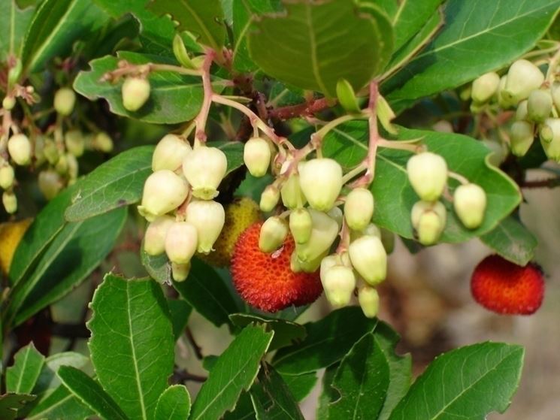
depth reading for the cream colored flower bud at (206,222) (mm): 249
camera range to the green leaf at (401,188) (mm): 248
depth order the yellow fruit at (232,230) vs point (472,176) - farther: yellow fruit at (232,230)
the red round fruit at (270,274) camera distance (mm): 271
